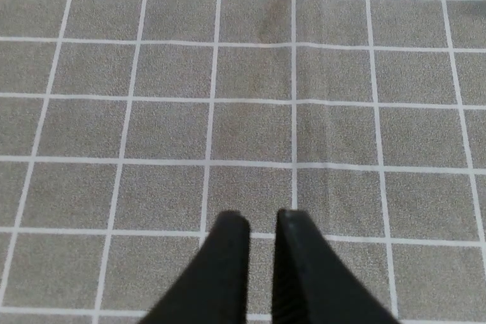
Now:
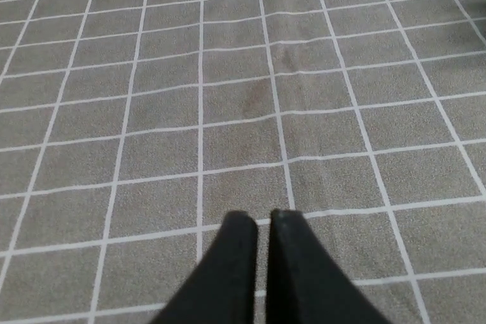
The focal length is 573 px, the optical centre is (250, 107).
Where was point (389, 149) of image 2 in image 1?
[394, 103]
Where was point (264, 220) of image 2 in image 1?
[269, 163]
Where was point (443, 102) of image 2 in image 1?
[456, 55]
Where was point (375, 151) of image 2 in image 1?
[380, 103]
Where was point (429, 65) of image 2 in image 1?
[454, 6]
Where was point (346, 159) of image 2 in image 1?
[351, 108]
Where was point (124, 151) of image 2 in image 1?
[139, 62]
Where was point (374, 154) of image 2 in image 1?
[379, 106]
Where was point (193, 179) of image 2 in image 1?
[205, 106]
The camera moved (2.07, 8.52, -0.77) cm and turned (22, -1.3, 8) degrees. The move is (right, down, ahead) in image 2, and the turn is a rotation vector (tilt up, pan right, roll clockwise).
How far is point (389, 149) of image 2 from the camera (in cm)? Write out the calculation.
In image 1: (394, 103)
Lens distortion: small
Without the rotation = (394, 103) rotated by (-22, 1.3, -8) degrees = (432, 310)
Shift in y = 310 − 149 = 161 px
Pixels from centre = 310 − 107 = 203 px
Depth = (focal length × move down − pixels from centre × move ahead) / shift = (573 × 8.52 − 203 × (-0.77)) / 161 = (4881.96 − (-156.31)) / 161 = 5038.27 / 161 = 31.3 cm
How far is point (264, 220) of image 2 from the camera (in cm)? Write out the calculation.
In image 1: (269, 163)
Lens distortion: small
Without the rotation = (269, 163) rotated by (-22, 1.3, -8) degrees = (311, 401)
Shift in y = 401 − 220 = 181 px
Pixels from centre = 401 − 107 = 294 px
Depth = (focal length × move down − pixels from centre × move ahead) / shift = (573 × 8.52 − 294 × (-0.77)) / 181 = (4881.96 − (-226.38)) / 181 = 5108.34 / 181 = 28.2 cm
